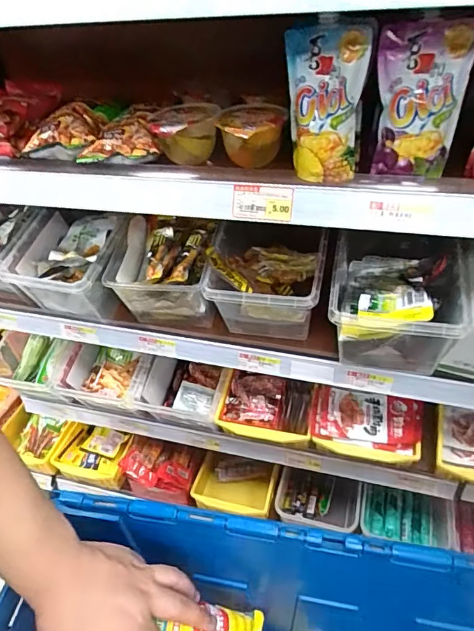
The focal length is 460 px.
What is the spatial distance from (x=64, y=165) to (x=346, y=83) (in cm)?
35.6

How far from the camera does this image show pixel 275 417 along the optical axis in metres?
0.83

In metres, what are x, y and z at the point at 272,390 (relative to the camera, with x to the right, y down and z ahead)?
(0.066, 0.141, 0.857)

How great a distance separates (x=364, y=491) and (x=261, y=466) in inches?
9.44

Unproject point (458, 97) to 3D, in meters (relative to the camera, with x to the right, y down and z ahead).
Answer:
(0.222, -0.219, 0.457)

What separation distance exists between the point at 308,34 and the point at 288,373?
447 millimetres

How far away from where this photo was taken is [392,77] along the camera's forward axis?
0.46 meters

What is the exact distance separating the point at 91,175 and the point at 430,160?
39.8cm

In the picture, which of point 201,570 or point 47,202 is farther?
point 47,202

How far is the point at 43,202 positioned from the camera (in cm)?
60.4

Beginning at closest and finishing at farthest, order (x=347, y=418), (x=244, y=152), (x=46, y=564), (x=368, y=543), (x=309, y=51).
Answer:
(x=46, y=564) < (x=368, y=543) < (x=309, y=51) < (x=244, y=152) < (x=347, y=418)

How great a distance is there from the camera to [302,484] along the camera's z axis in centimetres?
106.4

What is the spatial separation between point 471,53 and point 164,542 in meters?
0.57

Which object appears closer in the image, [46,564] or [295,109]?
[46,564]

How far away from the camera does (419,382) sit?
25.78 inches

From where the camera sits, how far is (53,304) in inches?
30.45

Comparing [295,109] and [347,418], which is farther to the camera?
[347,418]

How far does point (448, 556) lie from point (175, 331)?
479 mm

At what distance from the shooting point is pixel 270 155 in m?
0.58

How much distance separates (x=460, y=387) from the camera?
642mm

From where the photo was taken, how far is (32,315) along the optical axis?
811 millimetres

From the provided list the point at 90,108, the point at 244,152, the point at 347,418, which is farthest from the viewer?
the point at 347,418

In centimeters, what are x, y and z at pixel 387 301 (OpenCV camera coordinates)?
(19.2, -1.7, 58.1)
